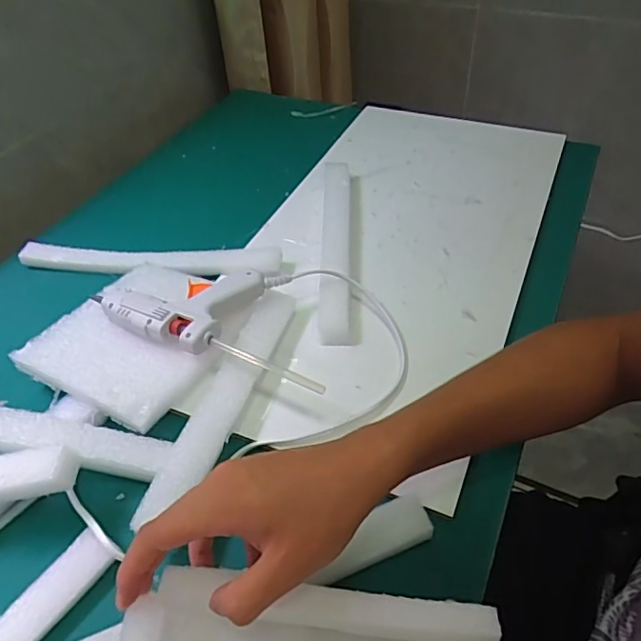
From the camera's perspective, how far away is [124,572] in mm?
281

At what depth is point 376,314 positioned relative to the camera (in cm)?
52.9

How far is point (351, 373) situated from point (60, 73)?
26.73 inches

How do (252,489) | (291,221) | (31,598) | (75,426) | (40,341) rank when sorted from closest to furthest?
1. (252,489)
2. (31,598)
3. (75,426)
4. (40,341)
5. (291,221)

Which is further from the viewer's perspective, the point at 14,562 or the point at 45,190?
the point at 45,190

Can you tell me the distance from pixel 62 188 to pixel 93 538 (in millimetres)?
643

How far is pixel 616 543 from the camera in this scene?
46.7 cm

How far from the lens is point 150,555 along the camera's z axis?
0.278m

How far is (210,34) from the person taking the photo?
1.086 metres

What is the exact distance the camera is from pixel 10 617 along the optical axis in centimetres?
34.8

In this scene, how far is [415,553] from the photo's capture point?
1.222 ft

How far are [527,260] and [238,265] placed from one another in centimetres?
31.0

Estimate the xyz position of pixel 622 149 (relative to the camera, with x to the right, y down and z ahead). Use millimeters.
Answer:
(648, -367, 1141)

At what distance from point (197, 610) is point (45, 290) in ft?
1.467

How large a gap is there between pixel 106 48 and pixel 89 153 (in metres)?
0.197

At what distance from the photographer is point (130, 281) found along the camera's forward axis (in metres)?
0.540

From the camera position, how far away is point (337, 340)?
19.83 inches

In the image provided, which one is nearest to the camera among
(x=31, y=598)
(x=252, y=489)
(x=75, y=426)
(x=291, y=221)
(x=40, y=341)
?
(x=252, y=489)

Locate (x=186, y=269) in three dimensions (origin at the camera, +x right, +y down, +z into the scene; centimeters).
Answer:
(-14.6, -5.6, 58.6)

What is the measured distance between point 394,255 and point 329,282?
9.7 cm

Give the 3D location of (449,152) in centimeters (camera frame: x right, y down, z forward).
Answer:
(17.5, -22.8, 72.7)

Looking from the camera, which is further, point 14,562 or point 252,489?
point 14,562

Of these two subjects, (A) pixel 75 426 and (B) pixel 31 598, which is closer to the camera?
(B) pixel 31 598
